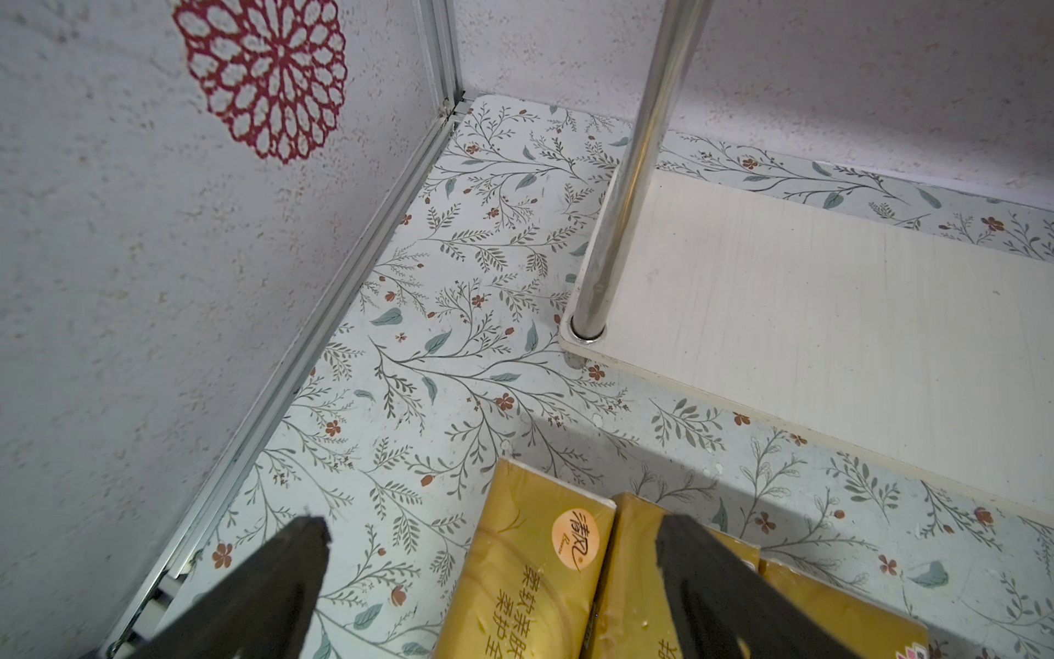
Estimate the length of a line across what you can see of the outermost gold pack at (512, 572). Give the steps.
True span ~ 7.8 cm
Edge pixels: (466, 557), (592, 599)
Span in the image = sqrt((592 - 466)**2 + (599 - 557)**2) = 133 px
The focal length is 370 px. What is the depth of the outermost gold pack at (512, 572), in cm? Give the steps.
Distance = focal length * true span / span in the image = 370 * 7.8 / 133 = 21.7 cm
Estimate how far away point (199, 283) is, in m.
0.31
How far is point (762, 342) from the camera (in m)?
0.28
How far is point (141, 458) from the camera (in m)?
0.30
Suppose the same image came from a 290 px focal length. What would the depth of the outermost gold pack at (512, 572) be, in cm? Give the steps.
Distance = focal length * true span / span in the image = 290 * 7.8 / 133 = 17.0 cm
